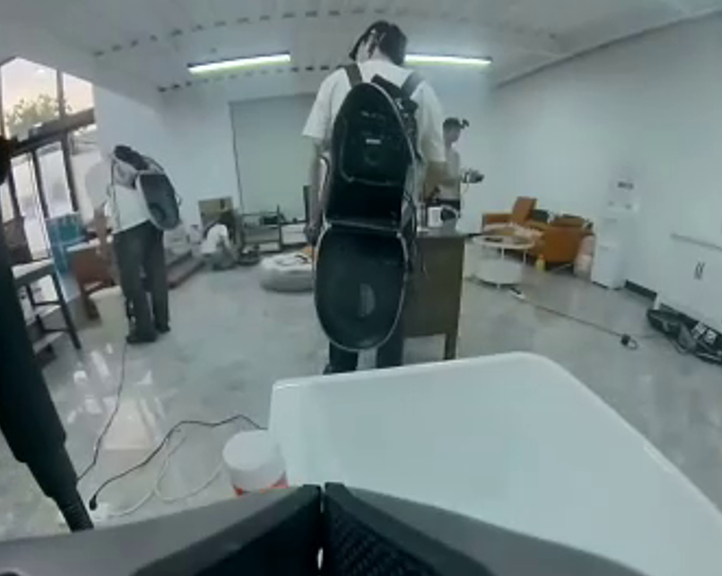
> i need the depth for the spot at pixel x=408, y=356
203.0 cm.
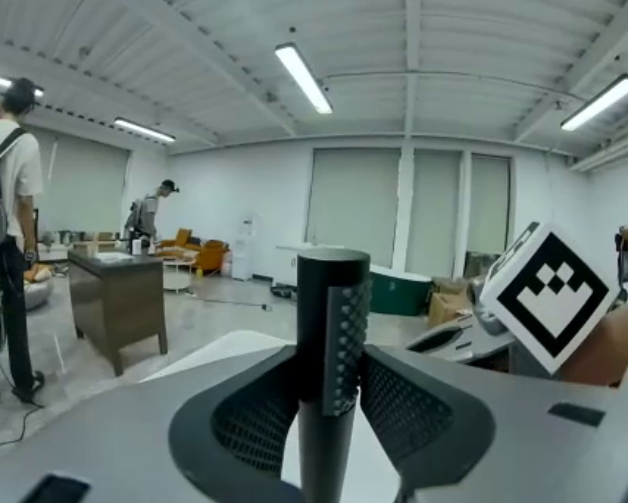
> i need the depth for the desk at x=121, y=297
116.4 cm.
